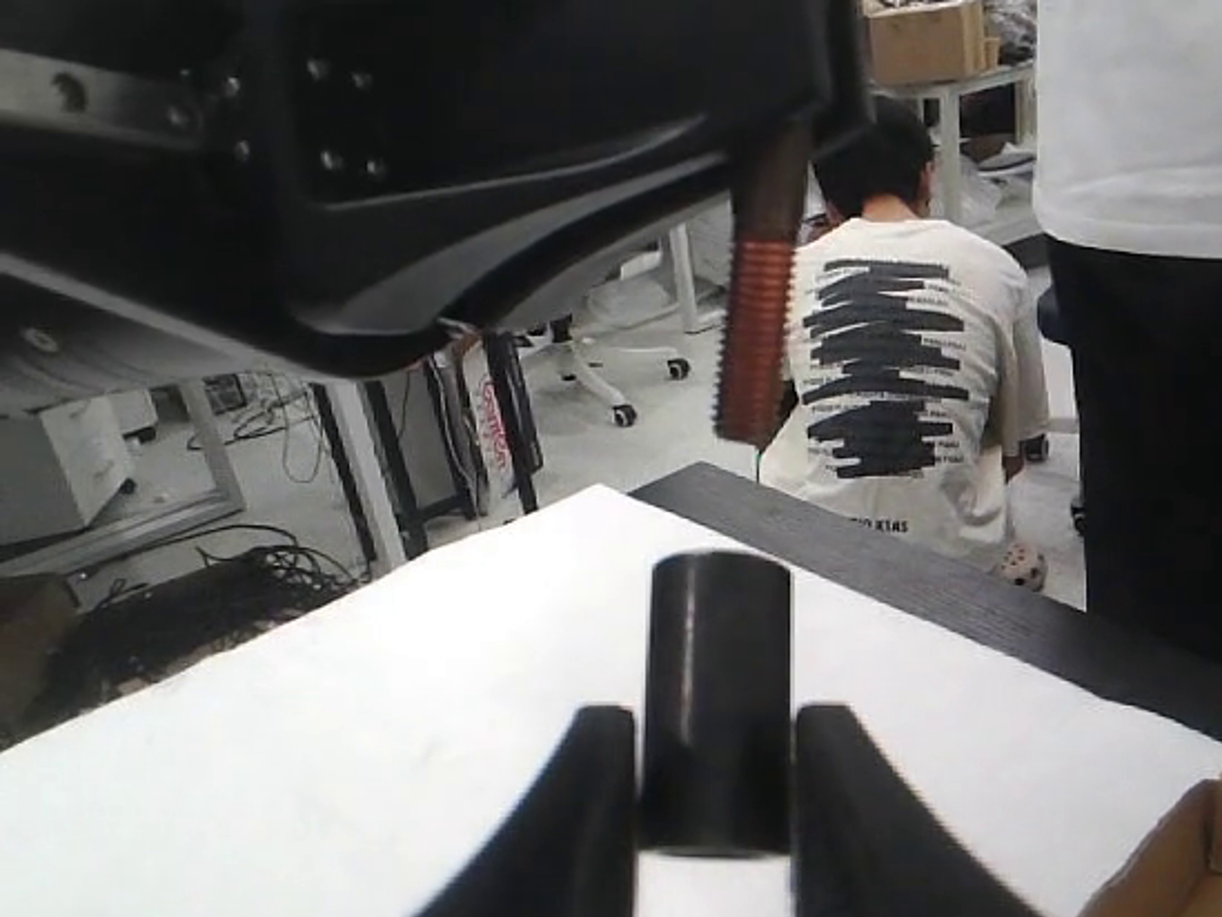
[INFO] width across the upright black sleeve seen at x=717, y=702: 0.016 m
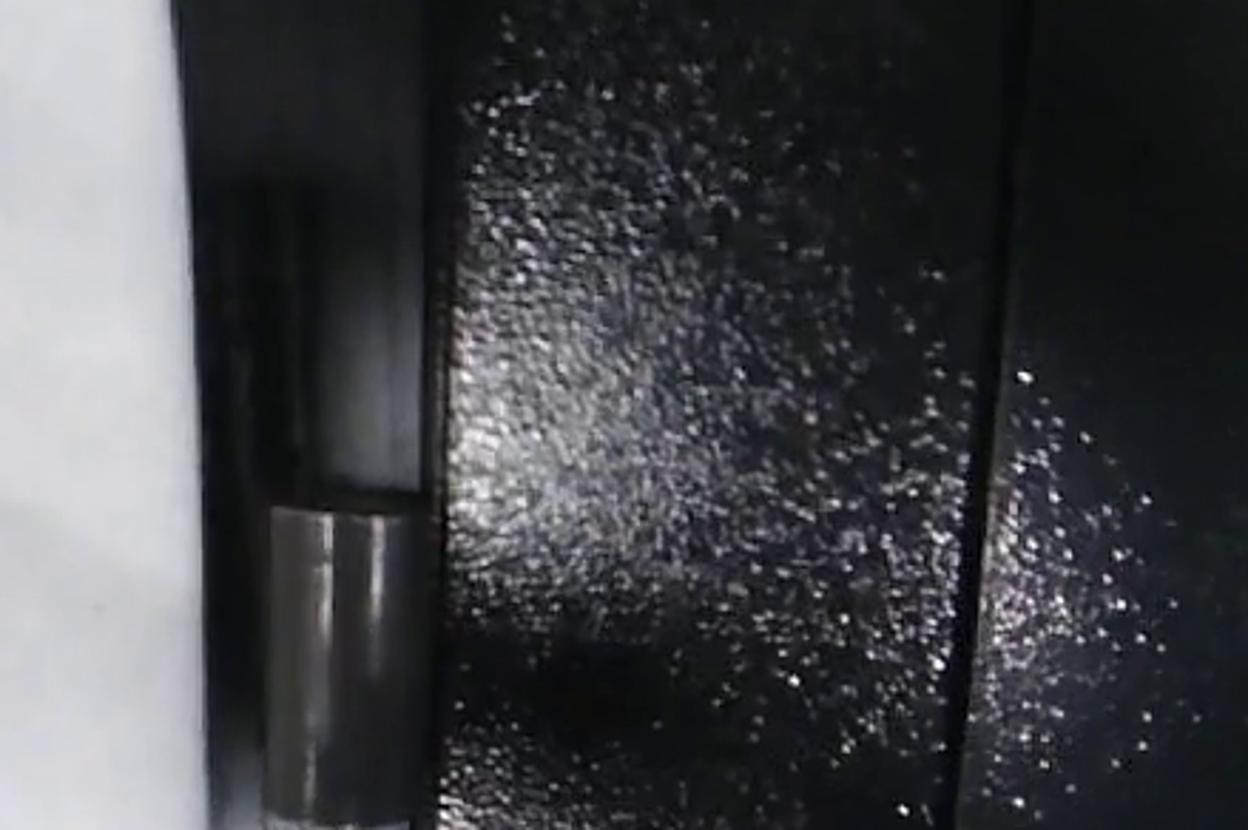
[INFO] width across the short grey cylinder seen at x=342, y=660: 0.017 m
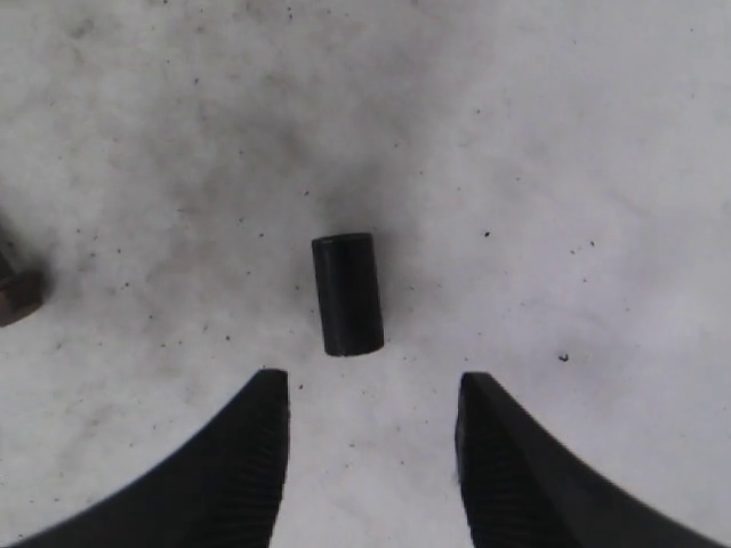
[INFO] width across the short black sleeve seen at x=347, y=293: 0.017 m
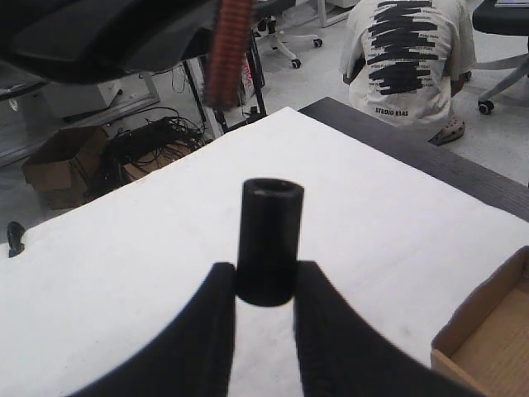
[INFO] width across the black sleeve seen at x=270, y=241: 0.017 m
